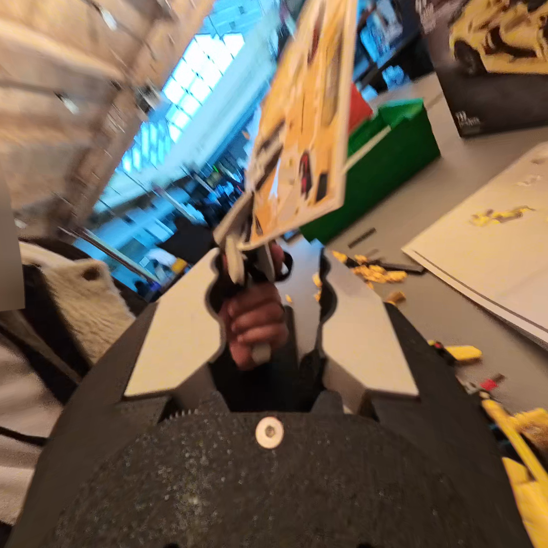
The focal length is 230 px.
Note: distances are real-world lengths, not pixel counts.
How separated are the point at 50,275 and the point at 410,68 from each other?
1.16m

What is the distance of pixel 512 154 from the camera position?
0.983ft

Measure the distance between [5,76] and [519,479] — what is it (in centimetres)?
470.0

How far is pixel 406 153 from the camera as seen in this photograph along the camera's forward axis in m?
0.41

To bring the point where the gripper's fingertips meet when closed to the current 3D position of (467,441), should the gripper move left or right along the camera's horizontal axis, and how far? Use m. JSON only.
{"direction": "right", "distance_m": 0.044}

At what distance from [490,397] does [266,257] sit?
0.19m

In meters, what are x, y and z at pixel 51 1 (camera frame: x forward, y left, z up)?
(2.482, 2.405, 2.938)

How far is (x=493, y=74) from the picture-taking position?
11.49 inches

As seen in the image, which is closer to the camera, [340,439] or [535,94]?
[340,439]

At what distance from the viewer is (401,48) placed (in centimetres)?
75.4

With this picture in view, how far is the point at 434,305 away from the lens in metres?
0.25

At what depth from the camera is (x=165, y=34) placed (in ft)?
12.60

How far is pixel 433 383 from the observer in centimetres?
6.3

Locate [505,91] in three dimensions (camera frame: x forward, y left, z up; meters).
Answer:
(0.294, -0.297, 0.234)

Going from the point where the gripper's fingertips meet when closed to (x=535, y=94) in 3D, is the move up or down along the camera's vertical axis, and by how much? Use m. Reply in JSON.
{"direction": "up", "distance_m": 0.197}

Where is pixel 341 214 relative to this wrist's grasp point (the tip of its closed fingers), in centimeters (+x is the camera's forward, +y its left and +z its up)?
(32.4, -14.1, 10.8)

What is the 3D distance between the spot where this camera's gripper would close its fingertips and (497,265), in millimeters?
228

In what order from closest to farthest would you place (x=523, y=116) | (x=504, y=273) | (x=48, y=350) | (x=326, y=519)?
1. (x=326, y=519)
2. (x=504, y=273)
3. (x=48, y=350)
4. (x=523, y=116)

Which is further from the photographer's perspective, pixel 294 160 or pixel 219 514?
pixel 294 160

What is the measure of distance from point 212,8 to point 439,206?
5.53 meters

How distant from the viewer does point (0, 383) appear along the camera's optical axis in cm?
24.6

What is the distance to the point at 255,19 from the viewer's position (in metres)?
4.90

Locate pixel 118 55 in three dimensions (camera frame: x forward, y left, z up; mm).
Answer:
(3657, 2476, 3475)

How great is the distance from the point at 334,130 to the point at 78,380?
35.2cm

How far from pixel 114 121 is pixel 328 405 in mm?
5932

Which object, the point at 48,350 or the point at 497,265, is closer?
the point at 497,265

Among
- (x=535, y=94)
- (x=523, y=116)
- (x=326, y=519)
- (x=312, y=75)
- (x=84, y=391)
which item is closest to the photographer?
(x=326, y=519)
